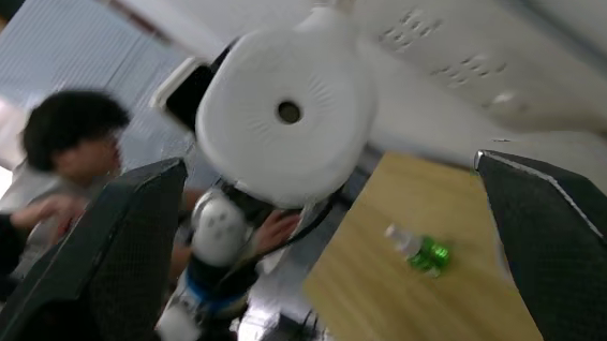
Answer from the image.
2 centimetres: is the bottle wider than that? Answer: yes
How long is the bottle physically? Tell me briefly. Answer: Around 8.0 centimetres long.
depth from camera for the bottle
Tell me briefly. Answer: Somewhere near 48.7 centimetres.
